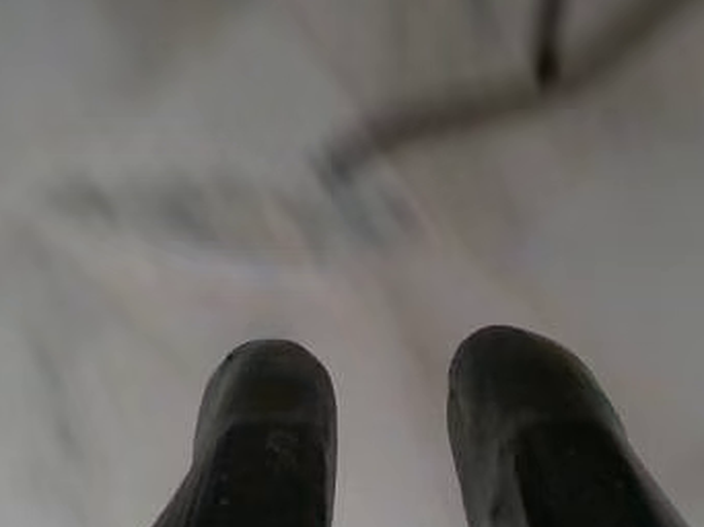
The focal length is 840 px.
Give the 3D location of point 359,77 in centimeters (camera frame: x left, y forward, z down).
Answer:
(-0.7, 84.1, -18.1)

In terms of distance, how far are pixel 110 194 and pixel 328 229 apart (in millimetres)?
223

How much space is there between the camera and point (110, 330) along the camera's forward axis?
30.76 inches

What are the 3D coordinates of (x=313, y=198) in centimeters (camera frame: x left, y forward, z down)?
(3.6, 79.9, -5.9)

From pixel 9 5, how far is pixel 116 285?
362mm

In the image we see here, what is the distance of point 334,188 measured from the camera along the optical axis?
800 mm

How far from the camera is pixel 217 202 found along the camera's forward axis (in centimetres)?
80.9

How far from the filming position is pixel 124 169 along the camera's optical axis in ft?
2.737

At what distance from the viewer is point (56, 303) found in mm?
797

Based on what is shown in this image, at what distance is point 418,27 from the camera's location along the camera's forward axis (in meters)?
0.853

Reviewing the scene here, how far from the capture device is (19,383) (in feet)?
2.552

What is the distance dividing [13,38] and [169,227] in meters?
0.298

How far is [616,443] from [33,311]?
31.36 inches

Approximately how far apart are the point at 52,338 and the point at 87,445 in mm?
110

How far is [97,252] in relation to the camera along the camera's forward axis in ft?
2.651

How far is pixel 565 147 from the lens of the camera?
802mm

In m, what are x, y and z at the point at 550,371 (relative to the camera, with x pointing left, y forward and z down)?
(-0.021, 0.088, 0.012)

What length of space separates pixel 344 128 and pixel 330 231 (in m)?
0.108
